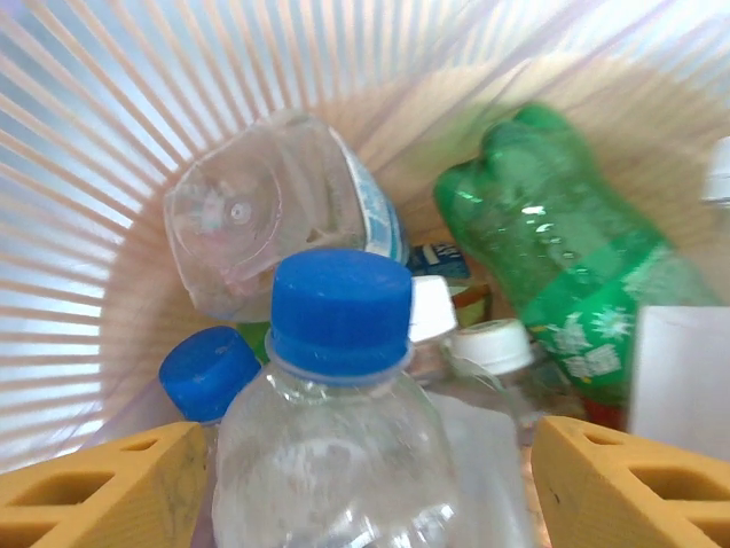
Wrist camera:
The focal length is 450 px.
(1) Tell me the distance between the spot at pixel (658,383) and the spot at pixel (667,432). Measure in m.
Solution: 0.014
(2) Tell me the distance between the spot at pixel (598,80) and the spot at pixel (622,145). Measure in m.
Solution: 0.037
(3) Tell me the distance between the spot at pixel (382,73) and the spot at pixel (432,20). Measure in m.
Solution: 0.024
